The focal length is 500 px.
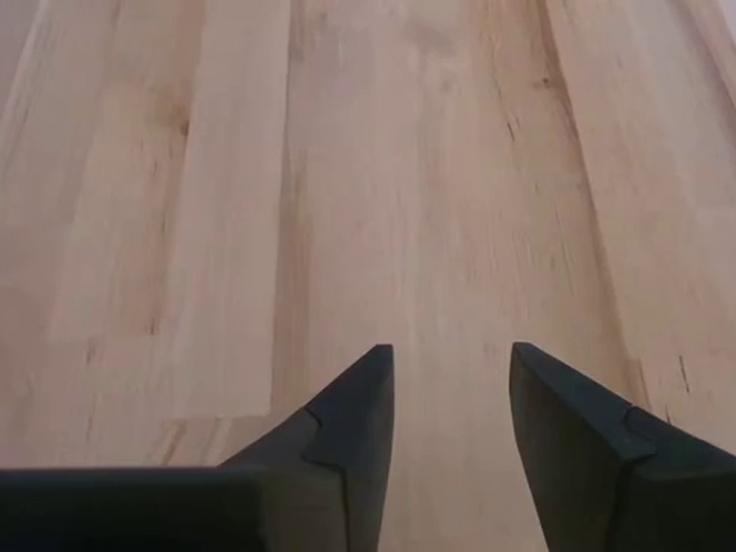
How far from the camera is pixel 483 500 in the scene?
0.566 feet

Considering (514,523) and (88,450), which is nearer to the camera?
(514,523)

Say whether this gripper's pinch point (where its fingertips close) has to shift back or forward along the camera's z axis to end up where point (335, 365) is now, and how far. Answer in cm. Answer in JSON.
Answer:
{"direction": "forward", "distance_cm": 8.8}

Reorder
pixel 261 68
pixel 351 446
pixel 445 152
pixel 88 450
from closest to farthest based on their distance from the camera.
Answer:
pixel 351 446 < pixel 88 450 < pixel 445 152 < pixel 261 68

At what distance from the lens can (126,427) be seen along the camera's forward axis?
0.194 meters

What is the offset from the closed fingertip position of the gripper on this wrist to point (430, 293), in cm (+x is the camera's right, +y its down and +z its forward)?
(0.6, -1.2, 9.6)

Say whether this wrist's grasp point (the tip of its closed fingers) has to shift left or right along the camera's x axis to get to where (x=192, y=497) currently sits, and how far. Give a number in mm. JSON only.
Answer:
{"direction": "left", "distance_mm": 32}

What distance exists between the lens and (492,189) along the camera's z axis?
220 millimetres

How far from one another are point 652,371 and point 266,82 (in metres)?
0.221

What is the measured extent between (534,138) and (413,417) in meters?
0.140

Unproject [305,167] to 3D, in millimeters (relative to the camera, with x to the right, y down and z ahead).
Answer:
(-28, -50, 232)

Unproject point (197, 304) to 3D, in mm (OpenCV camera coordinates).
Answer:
(-70, 12, 211)

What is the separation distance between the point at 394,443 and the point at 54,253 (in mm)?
168

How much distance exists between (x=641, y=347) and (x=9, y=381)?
0.817 feet

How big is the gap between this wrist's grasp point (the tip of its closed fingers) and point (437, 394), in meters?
0.085

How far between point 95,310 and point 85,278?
1.6 centimetres

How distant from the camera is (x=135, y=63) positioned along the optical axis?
0.265 meters

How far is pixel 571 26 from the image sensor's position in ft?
0.831

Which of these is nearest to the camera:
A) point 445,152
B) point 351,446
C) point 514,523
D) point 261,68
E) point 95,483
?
point 95,483

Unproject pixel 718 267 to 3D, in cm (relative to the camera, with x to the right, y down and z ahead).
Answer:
(14.8, -0.4, 19.7)

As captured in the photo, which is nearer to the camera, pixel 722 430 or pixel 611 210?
pixel 722 430

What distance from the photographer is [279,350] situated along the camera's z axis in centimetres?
20.0

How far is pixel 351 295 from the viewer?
0.206m

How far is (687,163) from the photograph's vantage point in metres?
0.217

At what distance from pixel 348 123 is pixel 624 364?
16.2cm

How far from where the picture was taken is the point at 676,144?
22.1 cm

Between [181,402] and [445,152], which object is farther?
[445,152]
